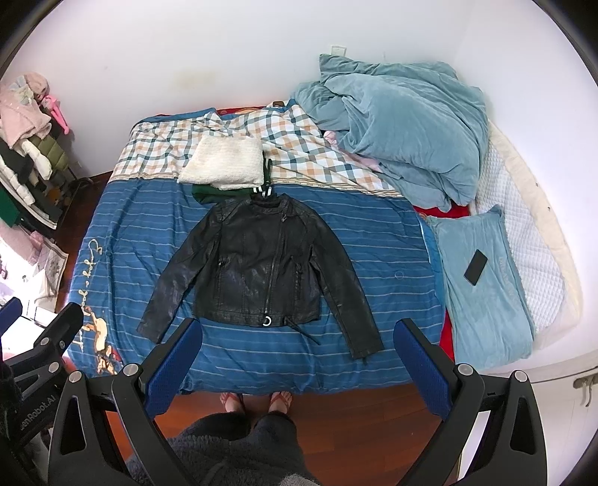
Point (455, 237) is how far from the black phone @ (475, 267)?
Between the black phone @ (475, 267) and point (455, 237), the distance is 15.5 cm.
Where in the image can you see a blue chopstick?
The camera can't see the blue chopstick from here.
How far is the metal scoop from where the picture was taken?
I don't see any metal scoop in this image.
Give a pixel on the pale blue pillow, and its distance along the optical axis in cm.
(481, 299), 68.9 cm
